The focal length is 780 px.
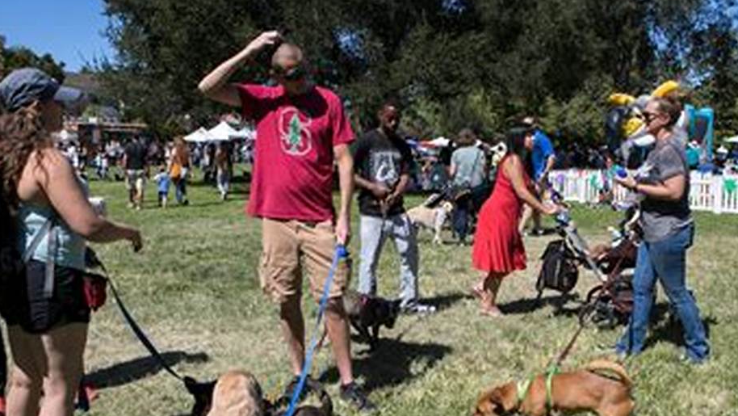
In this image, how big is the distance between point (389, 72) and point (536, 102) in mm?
7038

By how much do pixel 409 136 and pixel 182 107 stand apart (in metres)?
10.3

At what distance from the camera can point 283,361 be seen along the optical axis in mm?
5751

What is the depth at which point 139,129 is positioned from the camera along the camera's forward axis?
6505cm

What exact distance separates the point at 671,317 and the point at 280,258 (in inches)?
154

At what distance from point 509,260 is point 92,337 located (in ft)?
12.1

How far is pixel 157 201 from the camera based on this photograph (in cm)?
2102

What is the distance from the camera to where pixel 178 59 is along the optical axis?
2665cm

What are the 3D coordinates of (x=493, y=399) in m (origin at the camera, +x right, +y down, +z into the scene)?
(0.67, 1.02, 4.12)

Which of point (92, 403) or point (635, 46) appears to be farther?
point (635, 46)

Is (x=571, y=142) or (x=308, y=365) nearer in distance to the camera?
(x=308, y=365)

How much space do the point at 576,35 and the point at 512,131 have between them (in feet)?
69.2

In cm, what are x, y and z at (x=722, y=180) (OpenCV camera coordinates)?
(801, -62, 1745)

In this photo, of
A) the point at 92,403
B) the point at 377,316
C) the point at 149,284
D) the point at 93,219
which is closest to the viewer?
the point at 93,219

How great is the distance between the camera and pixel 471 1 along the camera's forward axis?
26670 millimetres

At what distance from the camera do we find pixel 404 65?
24279mm

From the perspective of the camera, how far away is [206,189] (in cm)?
2685

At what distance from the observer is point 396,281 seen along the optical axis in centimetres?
896

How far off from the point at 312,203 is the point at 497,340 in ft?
8.11

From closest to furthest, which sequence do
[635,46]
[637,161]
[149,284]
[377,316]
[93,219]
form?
1. [93,219]
2. [377,316]
3. [149,284]
4. [637,161]
5. [635,46]

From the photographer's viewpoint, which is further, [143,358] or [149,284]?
[149,284]

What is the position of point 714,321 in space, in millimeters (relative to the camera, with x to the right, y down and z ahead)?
(3083, 1009, 6838)

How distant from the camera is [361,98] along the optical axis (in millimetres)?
24310
